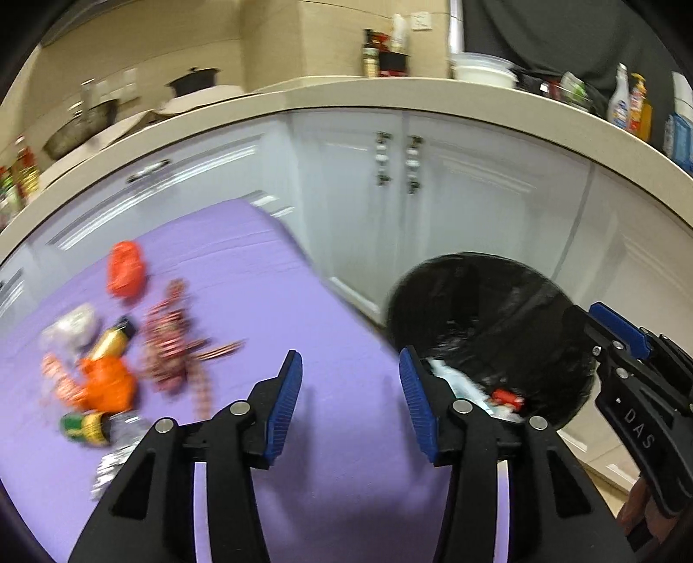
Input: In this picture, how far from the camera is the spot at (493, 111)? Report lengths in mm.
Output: 276 millimeters
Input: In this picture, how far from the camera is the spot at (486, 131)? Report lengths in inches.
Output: 12.7 inches
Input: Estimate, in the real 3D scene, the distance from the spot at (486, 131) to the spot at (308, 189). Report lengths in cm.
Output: 56.8 centimeters
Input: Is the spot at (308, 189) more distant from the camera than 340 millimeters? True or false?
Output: true
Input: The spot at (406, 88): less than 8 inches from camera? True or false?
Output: false
